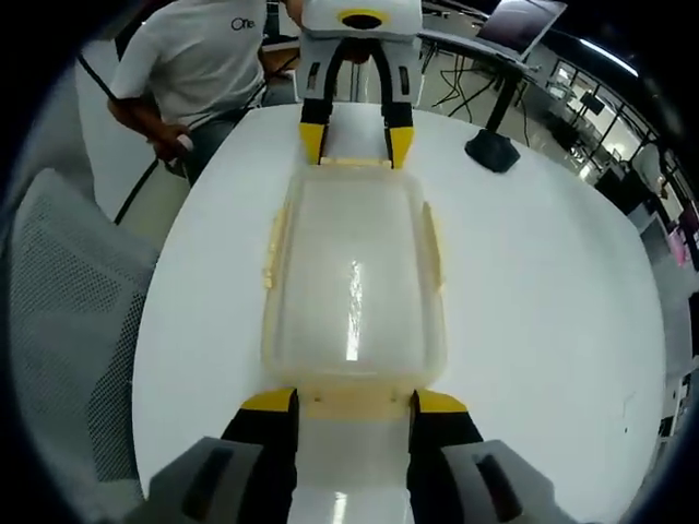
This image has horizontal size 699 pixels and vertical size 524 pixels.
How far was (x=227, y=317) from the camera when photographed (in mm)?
136

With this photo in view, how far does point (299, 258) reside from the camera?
0.510ft

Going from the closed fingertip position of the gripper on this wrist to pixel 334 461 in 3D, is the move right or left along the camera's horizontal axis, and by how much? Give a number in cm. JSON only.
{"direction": "left", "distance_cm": 2.0}

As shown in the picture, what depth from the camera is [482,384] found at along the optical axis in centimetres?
12.4

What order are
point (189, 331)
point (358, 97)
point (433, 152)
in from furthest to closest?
point (358, 97)
point (433, 152)
point (189, 331)

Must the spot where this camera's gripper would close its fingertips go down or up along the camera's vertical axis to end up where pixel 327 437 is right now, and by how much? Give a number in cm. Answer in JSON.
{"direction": "down", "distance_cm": 3.7}

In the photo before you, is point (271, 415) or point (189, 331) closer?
point (271, 415)

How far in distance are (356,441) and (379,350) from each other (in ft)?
0.19

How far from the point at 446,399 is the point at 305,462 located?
89 mm

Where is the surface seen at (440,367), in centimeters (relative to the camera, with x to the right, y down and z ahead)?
(5.7, 5.7, 12.8)

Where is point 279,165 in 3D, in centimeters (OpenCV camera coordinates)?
(-6.9, -10.9, 19.9)

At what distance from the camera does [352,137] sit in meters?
0.23

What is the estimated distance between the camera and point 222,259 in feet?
0.50

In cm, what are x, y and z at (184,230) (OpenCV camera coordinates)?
(-14.7, -4.0, 16.3)

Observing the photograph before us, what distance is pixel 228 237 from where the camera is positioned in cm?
16.1

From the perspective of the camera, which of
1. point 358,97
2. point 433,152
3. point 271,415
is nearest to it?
point 271,415

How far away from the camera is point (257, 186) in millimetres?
185

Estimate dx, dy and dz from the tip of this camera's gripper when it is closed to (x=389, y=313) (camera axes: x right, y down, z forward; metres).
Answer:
(0.013, -0.032, 0.014)

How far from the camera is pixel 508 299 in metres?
0.15

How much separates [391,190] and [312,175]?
0.235ft

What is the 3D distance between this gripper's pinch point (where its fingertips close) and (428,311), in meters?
0.05

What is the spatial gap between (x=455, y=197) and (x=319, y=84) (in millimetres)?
161

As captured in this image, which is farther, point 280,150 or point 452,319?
point 280,150

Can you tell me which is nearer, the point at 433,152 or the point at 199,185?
the point at 199,185

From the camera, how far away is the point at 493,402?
0.12 m

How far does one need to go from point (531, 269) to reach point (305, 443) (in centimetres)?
22.7

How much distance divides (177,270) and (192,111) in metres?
0.66
